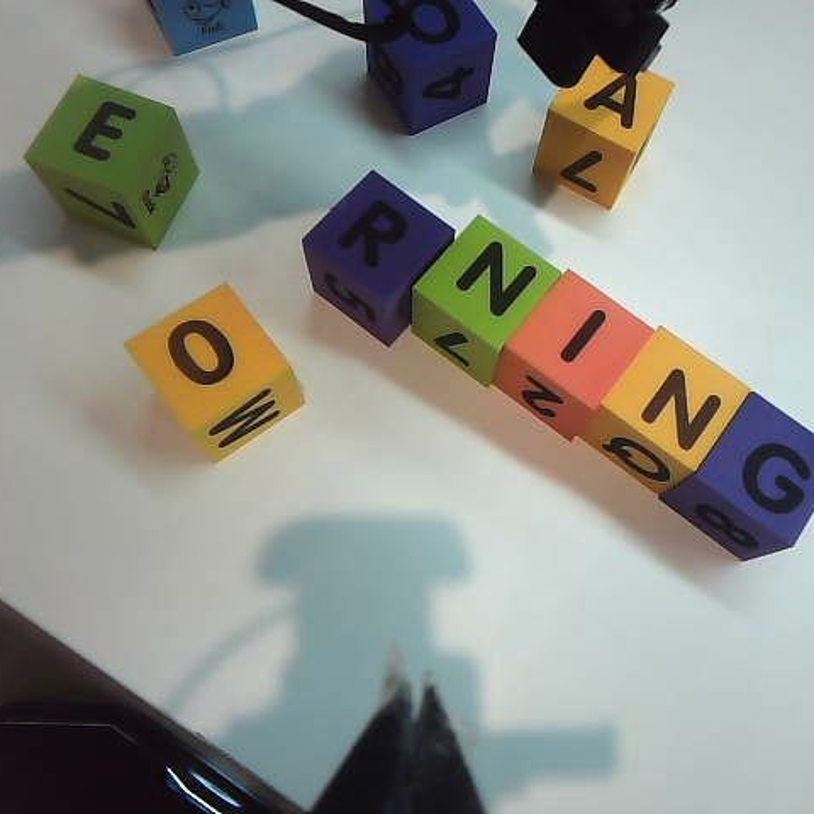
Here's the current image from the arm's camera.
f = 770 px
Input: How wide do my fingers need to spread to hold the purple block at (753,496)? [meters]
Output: About 0.048 m.
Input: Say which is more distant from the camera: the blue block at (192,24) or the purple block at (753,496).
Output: The blue block.
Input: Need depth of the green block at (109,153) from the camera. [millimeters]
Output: About 350 mm.
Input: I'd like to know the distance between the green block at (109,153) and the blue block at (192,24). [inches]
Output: About 4.6 in.
